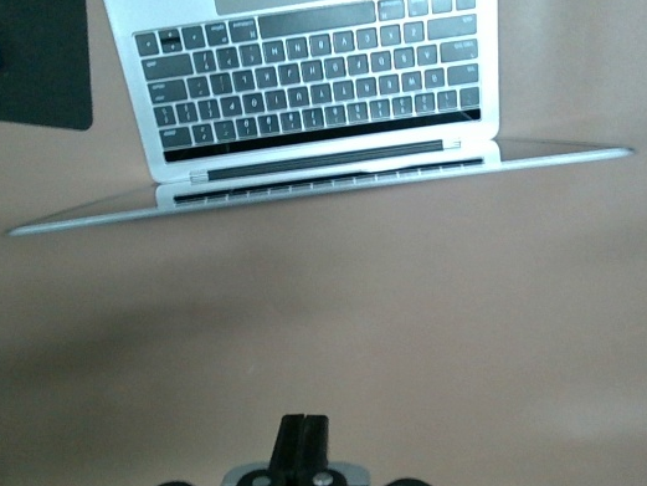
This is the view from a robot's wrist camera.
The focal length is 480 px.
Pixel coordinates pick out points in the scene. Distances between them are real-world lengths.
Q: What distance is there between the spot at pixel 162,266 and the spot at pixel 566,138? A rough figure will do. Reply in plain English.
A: Somewhere around 15 inches.
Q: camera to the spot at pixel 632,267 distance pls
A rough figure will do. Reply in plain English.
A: That's 18 inches.
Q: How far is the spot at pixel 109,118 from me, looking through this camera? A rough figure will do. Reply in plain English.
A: Maybe 16 inches.
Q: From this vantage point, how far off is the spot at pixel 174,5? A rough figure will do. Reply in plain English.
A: About 15 inches from the camera.
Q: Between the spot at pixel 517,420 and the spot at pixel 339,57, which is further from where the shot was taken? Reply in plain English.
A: the spot at pixel 517,420
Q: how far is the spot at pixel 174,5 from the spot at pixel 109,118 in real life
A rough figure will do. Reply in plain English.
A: approx 4 inches
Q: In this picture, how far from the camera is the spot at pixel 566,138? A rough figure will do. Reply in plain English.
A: Somewhere near 16 inches.
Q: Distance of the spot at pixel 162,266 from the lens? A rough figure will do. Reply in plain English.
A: Somewhere near 18 inches.
